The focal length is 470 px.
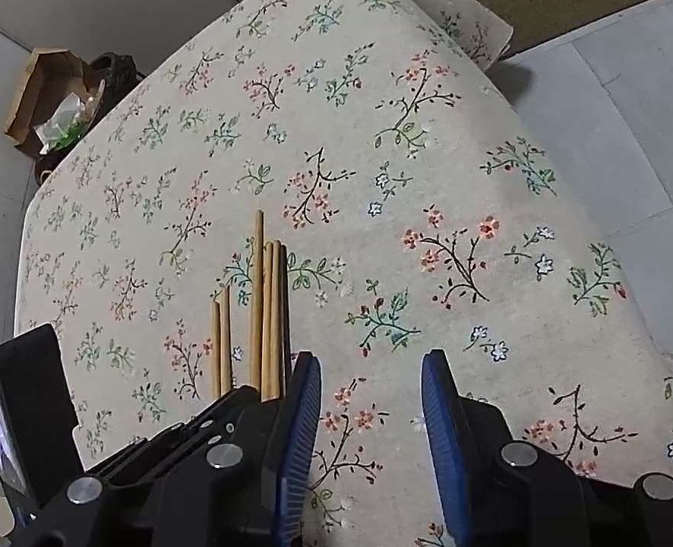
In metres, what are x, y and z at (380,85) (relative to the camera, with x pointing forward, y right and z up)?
(0.293, 0.028, 0.125)

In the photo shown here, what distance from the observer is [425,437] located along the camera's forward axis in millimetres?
215

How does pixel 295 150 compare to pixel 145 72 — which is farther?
pixel 145 72

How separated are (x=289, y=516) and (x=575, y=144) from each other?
588 millimetres

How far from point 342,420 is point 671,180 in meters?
0.480

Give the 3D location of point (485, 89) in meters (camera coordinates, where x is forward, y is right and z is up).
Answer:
(0.274, 0.095, 0.118)

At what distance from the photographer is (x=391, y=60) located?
0.292 meters

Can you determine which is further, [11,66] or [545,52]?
[11,66]

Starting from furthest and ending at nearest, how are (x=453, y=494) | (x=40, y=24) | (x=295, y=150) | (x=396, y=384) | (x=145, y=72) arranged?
1. (x=145, y=72)
2. (x=40, y=24)
3. (x=295, y=150)
4. (x=396, y=384)
5. (x=453, y=494)

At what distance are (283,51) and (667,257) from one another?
45.7 centimetres

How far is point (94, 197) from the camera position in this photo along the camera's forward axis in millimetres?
463

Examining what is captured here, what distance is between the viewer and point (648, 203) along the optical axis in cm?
45.7

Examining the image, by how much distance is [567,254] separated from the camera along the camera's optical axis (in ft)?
0.673

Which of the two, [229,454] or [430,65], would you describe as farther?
[430,65]

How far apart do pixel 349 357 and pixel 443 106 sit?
0.156 m

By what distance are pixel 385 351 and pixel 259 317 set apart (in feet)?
0.292

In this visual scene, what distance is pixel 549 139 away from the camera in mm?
548

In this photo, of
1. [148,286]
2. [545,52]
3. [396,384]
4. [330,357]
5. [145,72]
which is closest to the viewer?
[396,384]

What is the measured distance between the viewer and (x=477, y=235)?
0.228m

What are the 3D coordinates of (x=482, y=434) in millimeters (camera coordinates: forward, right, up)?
(87, 29, -33)

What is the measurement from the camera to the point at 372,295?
0.256 metres

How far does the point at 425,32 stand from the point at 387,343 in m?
0.220

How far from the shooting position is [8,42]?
714 millimetres
